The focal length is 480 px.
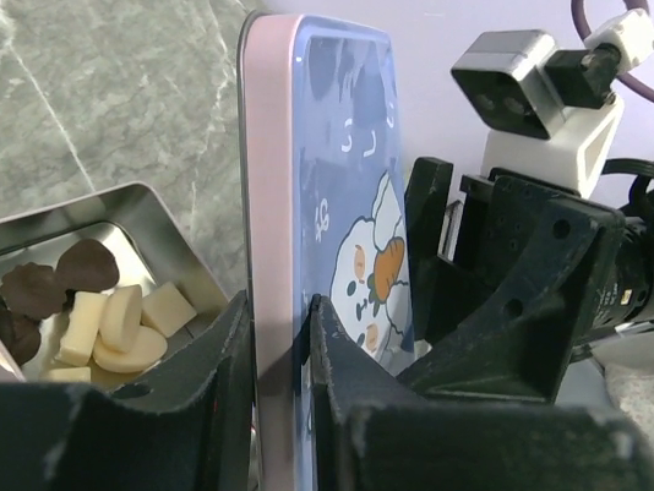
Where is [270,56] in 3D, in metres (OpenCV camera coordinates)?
(-0.013, -0.042, 0.106)

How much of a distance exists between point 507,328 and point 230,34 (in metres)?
0.464

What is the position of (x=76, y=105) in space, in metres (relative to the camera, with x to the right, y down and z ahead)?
(-0.176, -0.098, 0.328)

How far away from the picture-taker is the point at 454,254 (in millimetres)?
247

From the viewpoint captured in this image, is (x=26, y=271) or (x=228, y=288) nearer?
(x=26, y=271)

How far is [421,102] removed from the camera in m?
0.695

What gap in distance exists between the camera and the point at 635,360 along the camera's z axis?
855 millimetres

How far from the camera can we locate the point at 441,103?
68.6 cm

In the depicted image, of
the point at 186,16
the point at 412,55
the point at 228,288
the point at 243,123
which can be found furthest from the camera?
the point at 412,55

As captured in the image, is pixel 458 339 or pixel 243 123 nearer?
pixel 243 123

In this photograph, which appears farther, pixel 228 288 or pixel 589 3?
pixel 589 3

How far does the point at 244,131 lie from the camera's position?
0.112 metres

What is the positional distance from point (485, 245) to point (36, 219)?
0.219 metres

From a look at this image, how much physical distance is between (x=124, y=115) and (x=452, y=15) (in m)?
0.459

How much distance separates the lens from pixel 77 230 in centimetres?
27.2

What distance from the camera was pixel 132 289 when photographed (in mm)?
262

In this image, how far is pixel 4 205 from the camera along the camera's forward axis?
0.260 m

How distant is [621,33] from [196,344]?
0.595 ft

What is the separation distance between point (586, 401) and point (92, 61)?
2.605 feet

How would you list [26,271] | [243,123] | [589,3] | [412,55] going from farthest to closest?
[412,55] → [589,3] → [26,271] → [243,123]

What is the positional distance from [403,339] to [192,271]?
13.4 cm

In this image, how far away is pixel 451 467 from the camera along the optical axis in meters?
0.031

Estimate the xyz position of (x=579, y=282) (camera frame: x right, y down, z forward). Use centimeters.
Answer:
(9.0, 1.3, 17.3)
